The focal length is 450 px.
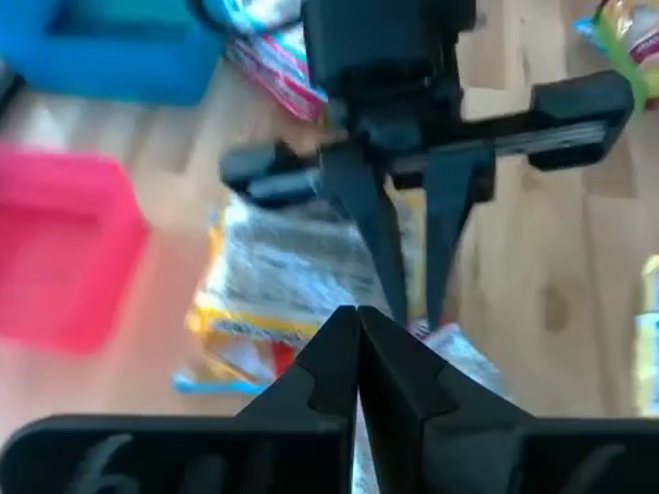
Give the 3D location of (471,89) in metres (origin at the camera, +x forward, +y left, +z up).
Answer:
(0.400, -0.127, 0.140)

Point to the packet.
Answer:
(448, 353)

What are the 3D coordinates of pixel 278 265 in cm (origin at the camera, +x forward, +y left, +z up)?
(25.2, 2.9, -1.0)

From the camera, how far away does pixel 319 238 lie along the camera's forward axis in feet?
0.86

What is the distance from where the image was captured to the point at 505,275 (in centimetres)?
31.8

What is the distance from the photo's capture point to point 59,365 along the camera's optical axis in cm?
29.4

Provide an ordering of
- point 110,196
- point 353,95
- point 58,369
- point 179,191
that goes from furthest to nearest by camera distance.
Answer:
point 179,191 > point 110,196 > point 58,369 > point 353,95

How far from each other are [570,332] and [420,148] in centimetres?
18.4

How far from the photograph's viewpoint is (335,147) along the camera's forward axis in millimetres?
209

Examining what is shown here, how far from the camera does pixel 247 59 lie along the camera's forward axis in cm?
39.2

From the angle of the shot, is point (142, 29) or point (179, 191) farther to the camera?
point (142, 29)

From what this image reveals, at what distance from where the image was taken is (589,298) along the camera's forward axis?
0.31m

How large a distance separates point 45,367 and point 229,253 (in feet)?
0.54

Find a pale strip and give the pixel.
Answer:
(357,446)

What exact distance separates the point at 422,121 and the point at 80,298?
8.19 inches

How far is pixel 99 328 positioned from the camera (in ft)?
0.92

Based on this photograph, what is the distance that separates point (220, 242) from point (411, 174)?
0.373ft

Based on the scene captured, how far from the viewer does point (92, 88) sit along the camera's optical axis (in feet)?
1.25

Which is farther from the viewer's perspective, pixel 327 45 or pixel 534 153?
pixel 534 153
